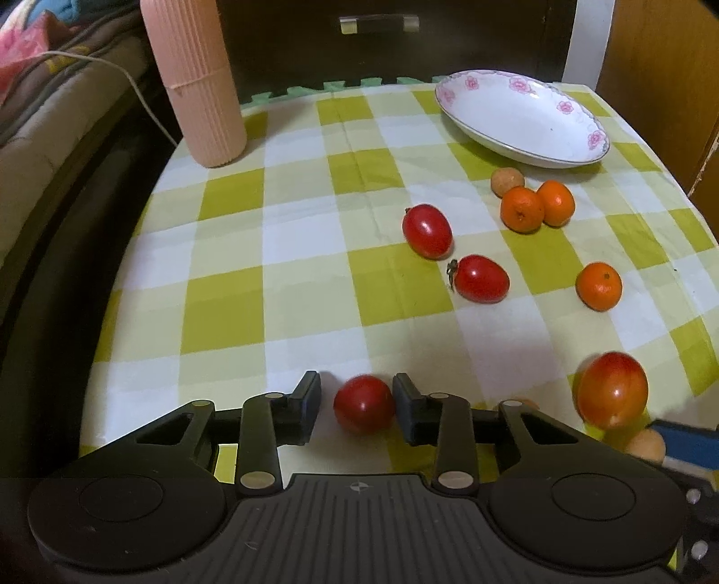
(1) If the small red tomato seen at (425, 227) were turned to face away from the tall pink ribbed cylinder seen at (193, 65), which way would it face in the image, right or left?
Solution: right
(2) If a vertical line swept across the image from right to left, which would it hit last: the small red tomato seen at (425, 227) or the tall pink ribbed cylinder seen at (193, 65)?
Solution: the tall pink ribbed cylinder
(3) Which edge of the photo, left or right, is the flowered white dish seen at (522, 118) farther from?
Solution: left
